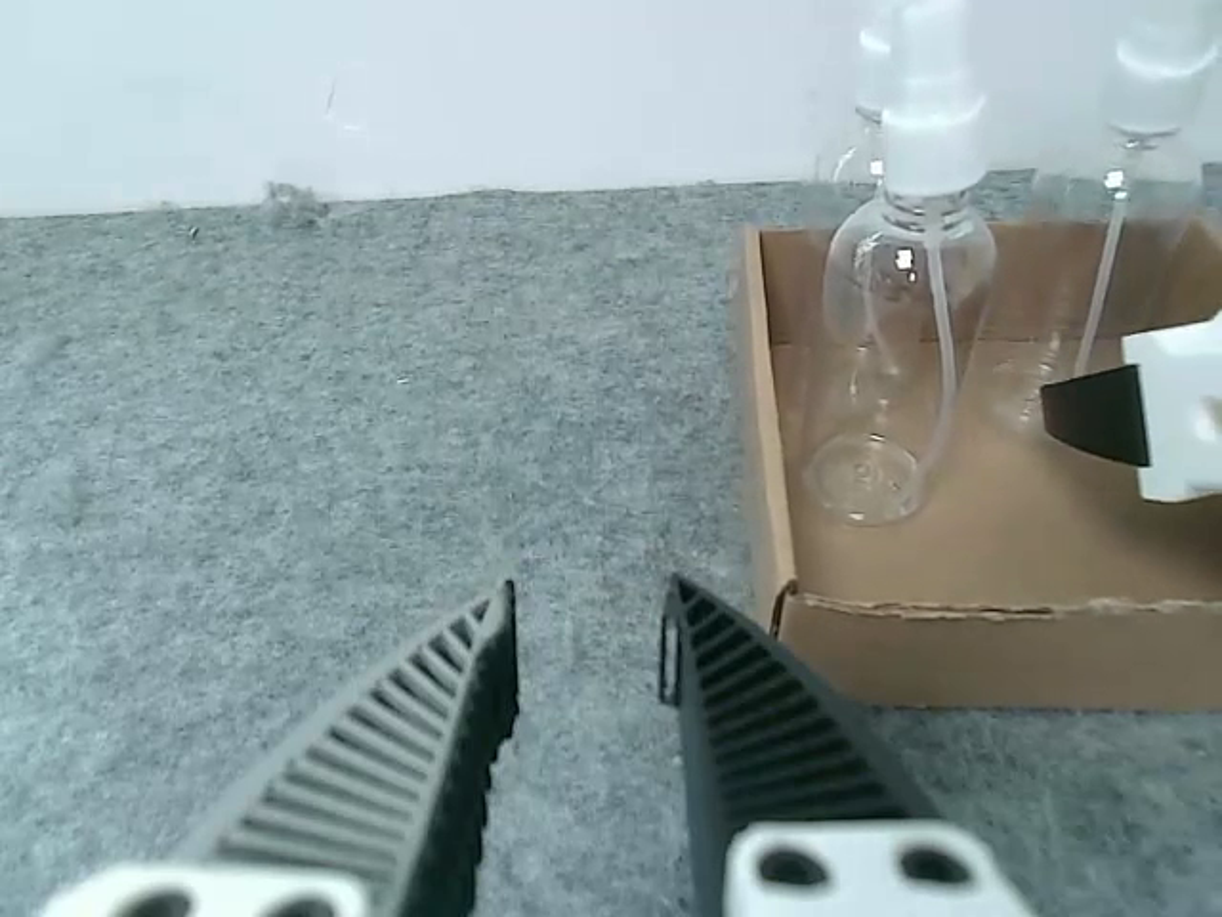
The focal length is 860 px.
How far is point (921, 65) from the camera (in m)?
0.188
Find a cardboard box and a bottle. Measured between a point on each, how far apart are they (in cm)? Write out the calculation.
Cardboard box: pixel (1041, 587), depth: about 25.6 cm
Bottle: pixel (909, 258), depth: about 21.9 cm
Offset across the image: about 10.3 cm
Depth offset = 25.6 - 21.9 = 3.7 cm
Straight-line distance = sqrt(offset across the image^2 + depth offset^2) = sqrt(10.3^2 + 3.7^2) = 10.9 cm
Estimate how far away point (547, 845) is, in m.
0.213
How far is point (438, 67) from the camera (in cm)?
42.1
